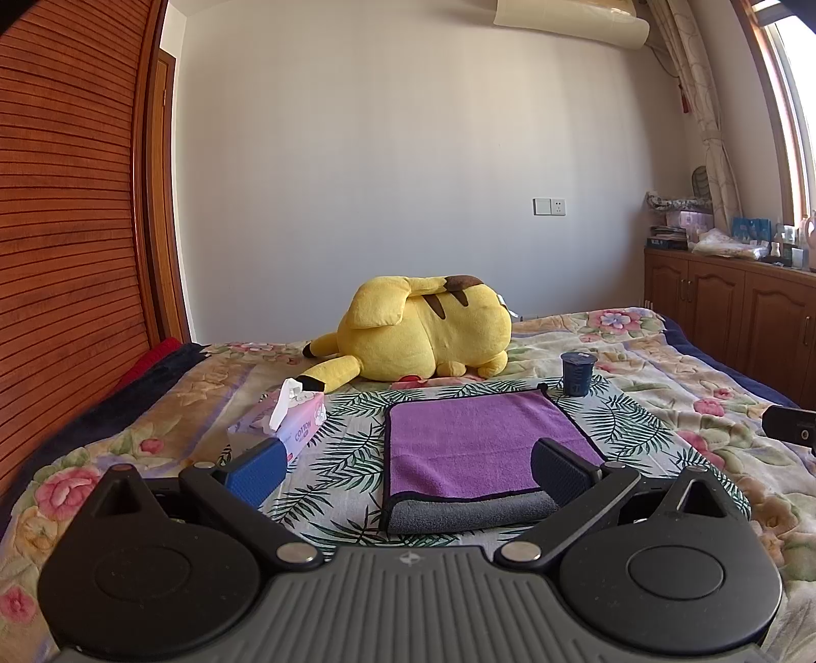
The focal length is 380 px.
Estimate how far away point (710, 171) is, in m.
1.285
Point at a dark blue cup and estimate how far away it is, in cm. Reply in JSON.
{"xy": [579, 364], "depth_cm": 61.0}
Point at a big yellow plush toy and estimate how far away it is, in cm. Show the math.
Pixel: (401, 325)
Endpoints: (398, 276), (407, 376)
Size in the image = √((407 − 398)² + (376 − 276)²) = 100 px
True size ≈ 21.5 cm
Distance = focal length × true size ÷ size in the image = 380 × 21.5 ÷ 100 = 81.7 cm
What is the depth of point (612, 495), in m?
0.076
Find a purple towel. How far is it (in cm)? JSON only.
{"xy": [452, 447], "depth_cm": 50.1}
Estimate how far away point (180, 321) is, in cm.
169.2
